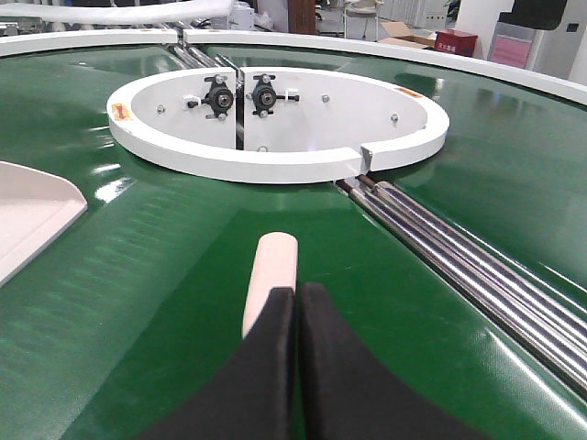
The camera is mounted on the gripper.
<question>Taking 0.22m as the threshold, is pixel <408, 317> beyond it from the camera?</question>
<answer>Yes.</answer>
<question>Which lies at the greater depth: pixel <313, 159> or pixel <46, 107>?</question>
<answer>Pixel <46, 107>.</answer>
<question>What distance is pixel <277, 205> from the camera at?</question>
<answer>About 0.605m.</answer>
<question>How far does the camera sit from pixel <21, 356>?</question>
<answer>About 0.363m.</answer>
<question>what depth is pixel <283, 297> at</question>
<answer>About 0.107m.</answer>
